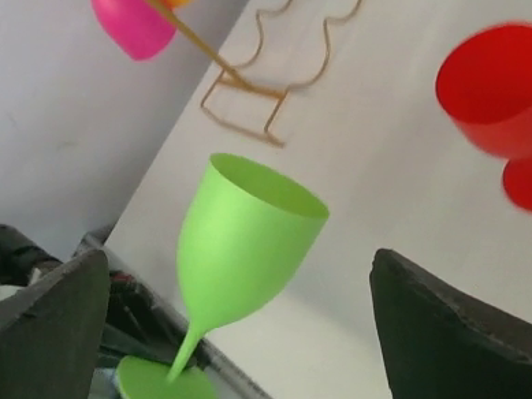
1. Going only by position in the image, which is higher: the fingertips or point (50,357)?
In the image, the fingertips appear higher than point (50,357).
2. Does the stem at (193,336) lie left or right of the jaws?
Looks like left.
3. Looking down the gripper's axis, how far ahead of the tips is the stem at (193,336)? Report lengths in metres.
About 0.069 metres along the axis.
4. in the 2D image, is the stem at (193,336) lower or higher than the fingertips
In the 2D image, the stem at (193,336) appears lower than the fingertips.
